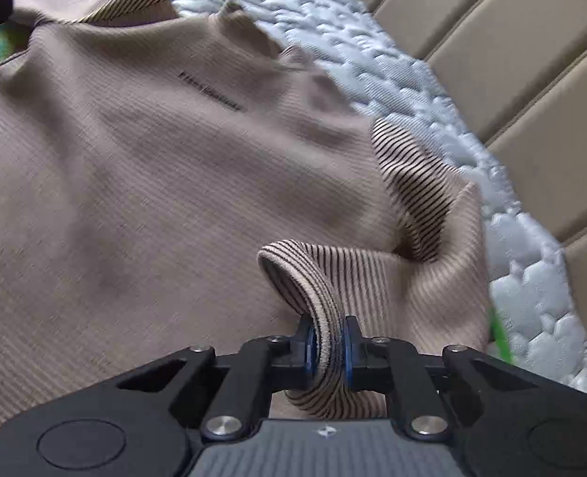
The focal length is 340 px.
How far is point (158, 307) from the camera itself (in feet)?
0.50

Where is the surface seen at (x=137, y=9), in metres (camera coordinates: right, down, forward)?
(-0.134, -0.188, 0.223)

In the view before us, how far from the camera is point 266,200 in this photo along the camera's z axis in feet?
0.66

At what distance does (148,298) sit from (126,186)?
0.214ft

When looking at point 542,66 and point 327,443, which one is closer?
point 327,443

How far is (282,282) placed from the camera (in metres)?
0.14

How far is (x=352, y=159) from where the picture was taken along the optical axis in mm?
233

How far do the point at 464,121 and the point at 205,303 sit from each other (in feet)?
1.55

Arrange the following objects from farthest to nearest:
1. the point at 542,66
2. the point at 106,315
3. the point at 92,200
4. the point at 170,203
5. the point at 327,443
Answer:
the point at 542,66
the point at 170,203
the point at 92,200
the point at 106,315
the point at 327,443

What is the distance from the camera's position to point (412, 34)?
1.715 ft

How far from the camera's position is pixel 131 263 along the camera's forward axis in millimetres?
157

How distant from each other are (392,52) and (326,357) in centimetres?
50.6

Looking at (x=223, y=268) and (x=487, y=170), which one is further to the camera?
(x=487, y=170)

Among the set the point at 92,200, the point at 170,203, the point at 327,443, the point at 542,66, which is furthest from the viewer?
the point at 542,66

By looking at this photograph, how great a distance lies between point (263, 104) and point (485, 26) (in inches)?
16.63

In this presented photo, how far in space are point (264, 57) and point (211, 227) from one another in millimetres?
161

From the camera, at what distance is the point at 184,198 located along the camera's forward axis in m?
0.19

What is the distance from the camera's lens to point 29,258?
12.3cm

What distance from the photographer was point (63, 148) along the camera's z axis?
0.540ft

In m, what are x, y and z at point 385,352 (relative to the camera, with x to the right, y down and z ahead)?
(0.025, 0.032, 0.091)

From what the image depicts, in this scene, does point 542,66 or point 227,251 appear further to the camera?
point 542,66

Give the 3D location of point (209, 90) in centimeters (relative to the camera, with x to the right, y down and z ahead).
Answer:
(-5.9, -10.0, 22.0)

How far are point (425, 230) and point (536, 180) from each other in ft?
0.97
